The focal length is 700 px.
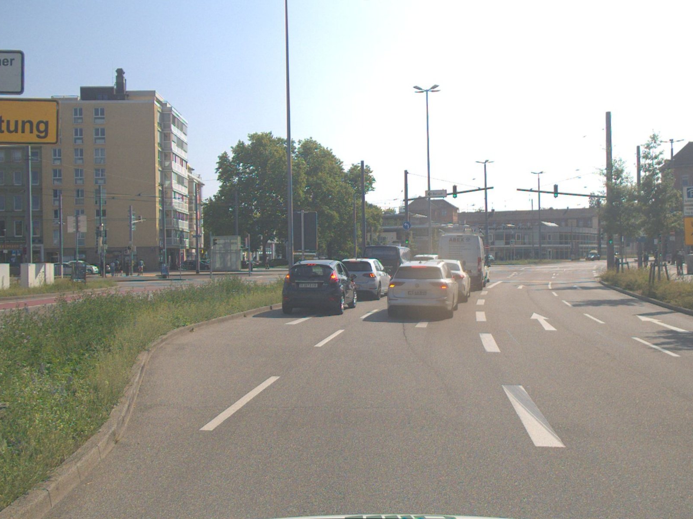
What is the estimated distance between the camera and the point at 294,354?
11.2 m

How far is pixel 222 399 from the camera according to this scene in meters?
7.61

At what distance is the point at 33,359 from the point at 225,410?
3975 mm

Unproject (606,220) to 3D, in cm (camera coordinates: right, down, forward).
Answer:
(1766, -253, 4707)

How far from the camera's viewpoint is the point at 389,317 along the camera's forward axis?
720 inches

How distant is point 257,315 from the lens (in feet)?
61.1

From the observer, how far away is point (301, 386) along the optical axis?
849 centimetres

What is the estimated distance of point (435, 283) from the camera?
17.7 metres

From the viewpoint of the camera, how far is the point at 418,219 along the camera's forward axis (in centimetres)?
4918

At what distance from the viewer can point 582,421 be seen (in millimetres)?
6606

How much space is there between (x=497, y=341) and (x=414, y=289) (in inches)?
182

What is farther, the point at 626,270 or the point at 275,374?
the point at 626,270

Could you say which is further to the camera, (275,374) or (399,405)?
(275,374)

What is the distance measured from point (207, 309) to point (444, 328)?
5327 millimetres

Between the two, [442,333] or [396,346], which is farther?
[442,333]

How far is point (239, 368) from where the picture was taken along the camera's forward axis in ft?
32.1

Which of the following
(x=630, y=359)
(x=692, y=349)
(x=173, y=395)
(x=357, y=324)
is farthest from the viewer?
(x=357, y=324)

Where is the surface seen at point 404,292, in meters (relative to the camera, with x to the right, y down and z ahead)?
(1.47, 0.79, 17.80)

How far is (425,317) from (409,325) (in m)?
2.29

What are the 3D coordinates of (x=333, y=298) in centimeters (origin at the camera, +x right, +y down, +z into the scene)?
(-34, 99, 1873)

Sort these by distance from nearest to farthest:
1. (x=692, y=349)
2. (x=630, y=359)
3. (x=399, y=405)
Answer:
(x=399, y=405) → (x=630, y=359) → (x=692, y=349)

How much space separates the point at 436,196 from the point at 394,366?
3964 cm

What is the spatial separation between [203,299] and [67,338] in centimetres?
638
